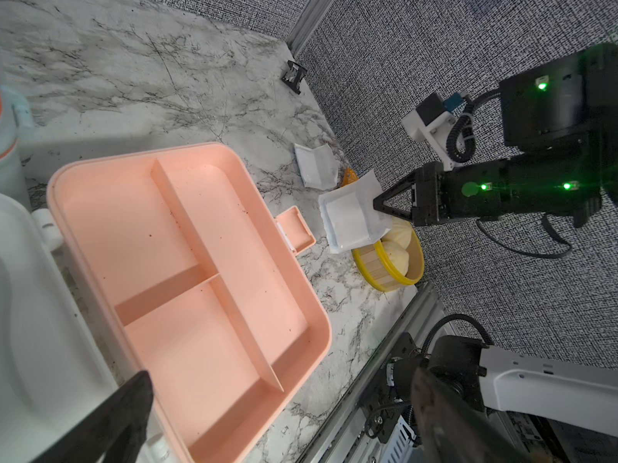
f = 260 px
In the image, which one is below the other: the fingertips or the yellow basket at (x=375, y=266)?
the fingertips
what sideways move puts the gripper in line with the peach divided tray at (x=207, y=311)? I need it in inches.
left 2in
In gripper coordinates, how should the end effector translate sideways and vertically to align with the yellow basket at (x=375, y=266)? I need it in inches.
right 7in, down 7in
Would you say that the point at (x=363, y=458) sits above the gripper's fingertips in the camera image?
nope
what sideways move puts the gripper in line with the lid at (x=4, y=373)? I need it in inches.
left 6in
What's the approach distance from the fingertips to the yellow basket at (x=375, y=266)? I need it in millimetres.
about 356mm
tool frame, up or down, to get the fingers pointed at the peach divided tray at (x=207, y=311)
down
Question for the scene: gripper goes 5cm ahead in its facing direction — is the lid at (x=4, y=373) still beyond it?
nope
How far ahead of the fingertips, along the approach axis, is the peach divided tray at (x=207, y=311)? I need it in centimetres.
about 10cm
